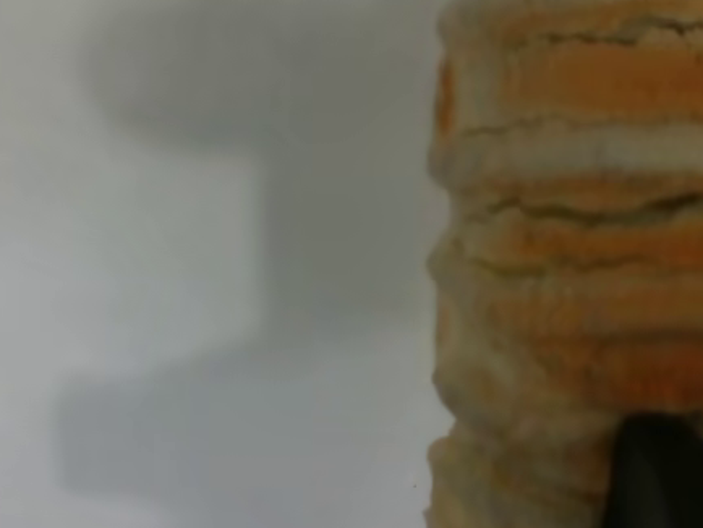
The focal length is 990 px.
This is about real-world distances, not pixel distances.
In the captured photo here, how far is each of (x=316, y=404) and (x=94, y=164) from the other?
0.068 metres

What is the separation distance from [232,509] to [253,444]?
0.015 m

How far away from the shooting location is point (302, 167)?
7.88 inches

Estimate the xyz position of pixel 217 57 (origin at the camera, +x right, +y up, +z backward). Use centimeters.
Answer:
(-2.6, 4.1, -19.5)

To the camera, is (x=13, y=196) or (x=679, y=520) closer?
(x=679, y=520)

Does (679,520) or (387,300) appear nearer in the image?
(679,520)

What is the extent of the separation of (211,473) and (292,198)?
0.062 meters

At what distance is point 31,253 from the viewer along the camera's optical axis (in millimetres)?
200

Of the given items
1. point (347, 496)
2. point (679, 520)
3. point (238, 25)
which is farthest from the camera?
point (347, 496)

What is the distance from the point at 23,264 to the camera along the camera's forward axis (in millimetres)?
200

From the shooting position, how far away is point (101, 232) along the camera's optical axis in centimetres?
20.0

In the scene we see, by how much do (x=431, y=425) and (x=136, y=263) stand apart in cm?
7.1

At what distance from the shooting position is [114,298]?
20.3 centimetres

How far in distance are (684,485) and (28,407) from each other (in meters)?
0.142

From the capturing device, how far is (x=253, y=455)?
211mm

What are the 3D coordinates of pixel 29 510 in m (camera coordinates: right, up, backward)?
(-0.068, -0.053, -0.210)

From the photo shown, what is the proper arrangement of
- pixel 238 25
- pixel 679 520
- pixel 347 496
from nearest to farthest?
1. pixel 679 520
2. pixel 238 25
3. pixel 347 496

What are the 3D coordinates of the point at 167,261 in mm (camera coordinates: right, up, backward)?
(-38, 0, -202)

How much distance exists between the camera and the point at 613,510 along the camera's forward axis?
4.83 inches

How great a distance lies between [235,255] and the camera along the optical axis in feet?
0.666

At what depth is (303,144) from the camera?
0.199m

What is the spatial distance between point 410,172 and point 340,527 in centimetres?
7.8
